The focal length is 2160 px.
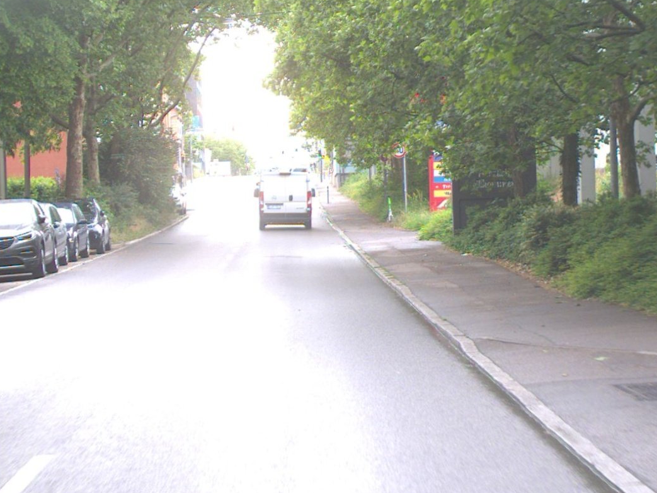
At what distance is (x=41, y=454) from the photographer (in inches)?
514

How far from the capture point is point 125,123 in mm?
74426

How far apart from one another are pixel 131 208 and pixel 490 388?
53.5 meters

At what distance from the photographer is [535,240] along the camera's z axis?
41.8 meters

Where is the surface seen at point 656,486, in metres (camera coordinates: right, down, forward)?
(1.77, 1.29, 11.68)

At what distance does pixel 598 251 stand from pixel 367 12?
14.0 m

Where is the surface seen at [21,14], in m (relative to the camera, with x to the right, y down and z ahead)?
(-8.54, -6.41, 60.05)

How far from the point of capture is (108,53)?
67.3 meters

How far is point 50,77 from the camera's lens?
60816 millimetres

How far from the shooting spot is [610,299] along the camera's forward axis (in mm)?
28078

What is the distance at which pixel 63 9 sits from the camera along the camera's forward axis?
209 feet

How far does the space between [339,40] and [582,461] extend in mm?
32811

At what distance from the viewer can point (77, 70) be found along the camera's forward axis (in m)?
61.0

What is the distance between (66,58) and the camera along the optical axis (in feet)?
200

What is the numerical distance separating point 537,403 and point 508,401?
350 millimetres

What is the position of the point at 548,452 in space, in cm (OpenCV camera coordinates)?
(136, 126, 1331)
